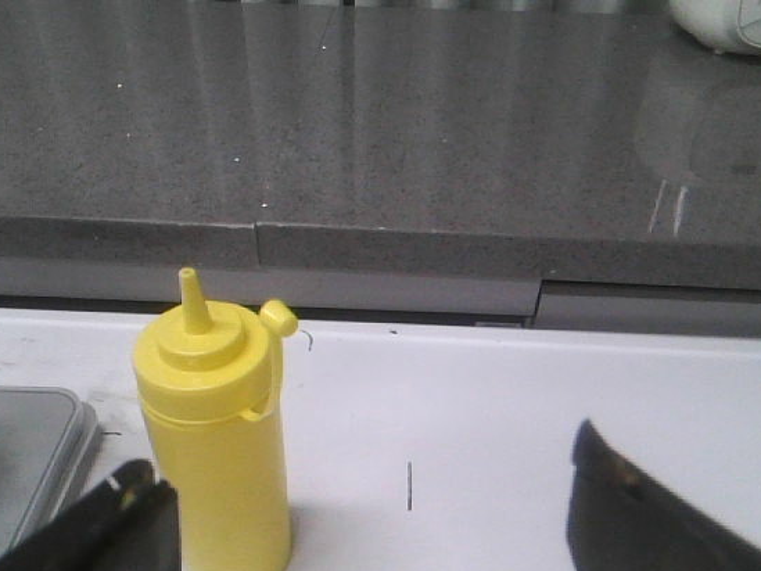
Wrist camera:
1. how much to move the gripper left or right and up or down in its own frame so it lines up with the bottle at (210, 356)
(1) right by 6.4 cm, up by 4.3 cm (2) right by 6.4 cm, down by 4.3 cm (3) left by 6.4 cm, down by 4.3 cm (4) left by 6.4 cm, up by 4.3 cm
(3) left by 6.4 cm, down by 4.3 cm
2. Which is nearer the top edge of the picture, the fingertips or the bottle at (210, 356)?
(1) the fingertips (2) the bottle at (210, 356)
(2) the bottle at (210, 356)
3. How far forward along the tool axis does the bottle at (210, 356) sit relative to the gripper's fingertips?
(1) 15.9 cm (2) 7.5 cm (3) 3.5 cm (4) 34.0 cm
(1) 15.9 cm
